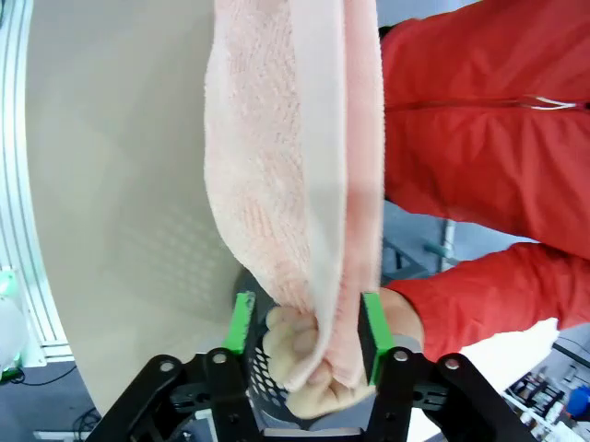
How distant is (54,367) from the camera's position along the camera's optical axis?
4.232 feet

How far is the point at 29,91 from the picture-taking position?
1.194 ft

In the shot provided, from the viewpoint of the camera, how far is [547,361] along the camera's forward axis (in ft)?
11.029

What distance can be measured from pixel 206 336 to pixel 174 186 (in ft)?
0.904

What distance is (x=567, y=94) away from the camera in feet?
0.868

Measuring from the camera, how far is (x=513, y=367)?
111.8cm

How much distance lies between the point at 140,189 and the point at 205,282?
189 mm

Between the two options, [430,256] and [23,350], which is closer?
[23,350]

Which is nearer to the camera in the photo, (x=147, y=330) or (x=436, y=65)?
(x=436, y=65)

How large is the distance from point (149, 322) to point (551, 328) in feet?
5.365

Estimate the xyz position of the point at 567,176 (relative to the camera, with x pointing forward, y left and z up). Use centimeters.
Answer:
(28.9, -31.1, 5.8)

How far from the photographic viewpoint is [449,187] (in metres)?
0.466

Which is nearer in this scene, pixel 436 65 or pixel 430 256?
pixel 436 65

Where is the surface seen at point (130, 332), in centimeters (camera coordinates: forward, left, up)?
(51.6, 29.1, -18.6)

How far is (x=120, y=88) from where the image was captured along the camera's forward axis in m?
0.423

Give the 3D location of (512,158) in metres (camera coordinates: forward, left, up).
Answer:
(0.349, -0.268, 0.085)

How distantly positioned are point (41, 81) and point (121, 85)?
0.460 ft

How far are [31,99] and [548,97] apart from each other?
0.706 m

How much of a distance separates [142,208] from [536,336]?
1.520 meters

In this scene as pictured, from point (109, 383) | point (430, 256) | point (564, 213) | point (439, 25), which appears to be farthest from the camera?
point (430, 256)

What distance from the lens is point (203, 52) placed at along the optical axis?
0.454m

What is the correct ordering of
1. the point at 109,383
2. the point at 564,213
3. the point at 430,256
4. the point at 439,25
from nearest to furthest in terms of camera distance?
the point at 564,213 → the point at 439,25 → the point at 109,383 → the point at 430,256

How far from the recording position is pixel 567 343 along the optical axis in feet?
8.512
